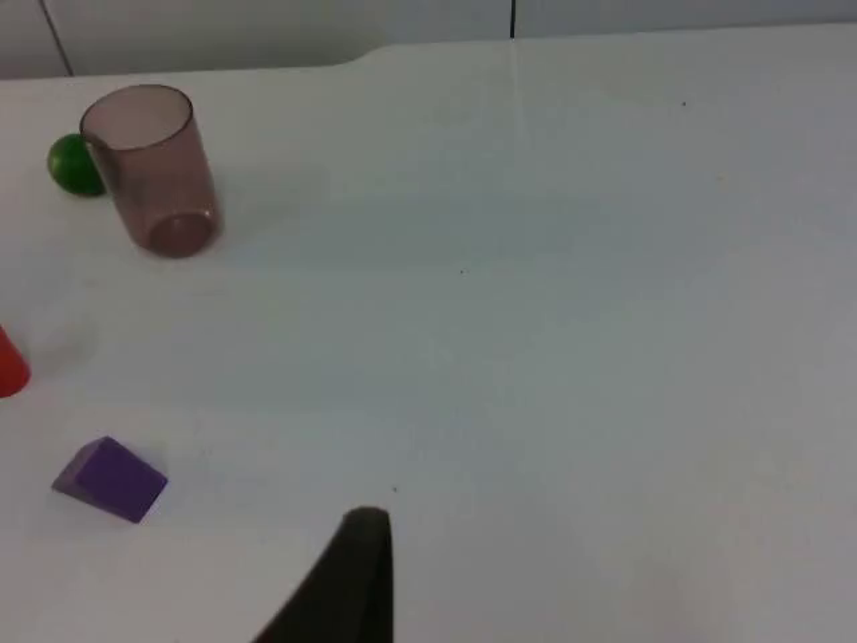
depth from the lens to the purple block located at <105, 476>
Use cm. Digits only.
42.5
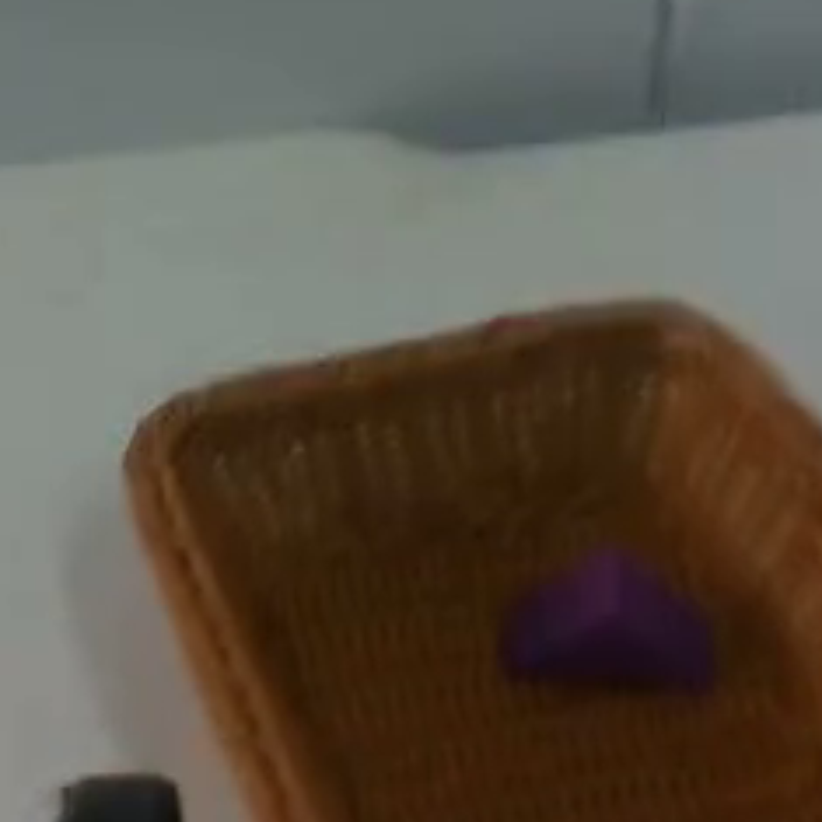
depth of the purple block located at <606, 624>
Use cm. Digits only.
60.7
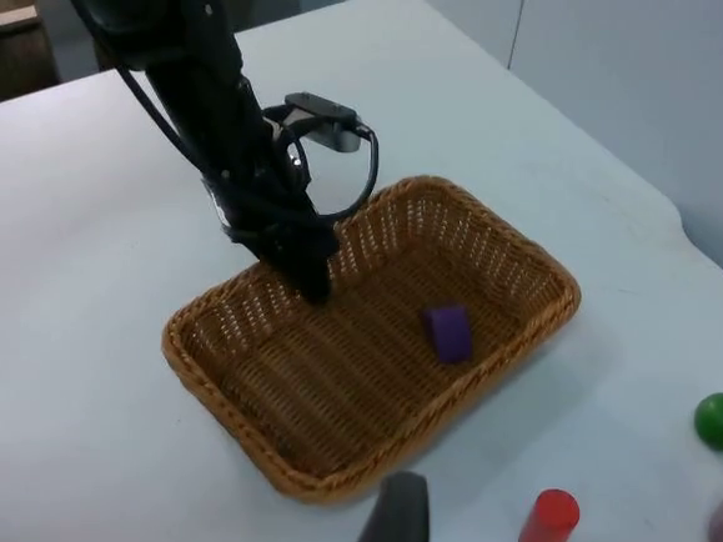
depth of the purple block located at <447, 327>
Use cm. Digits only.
61.9
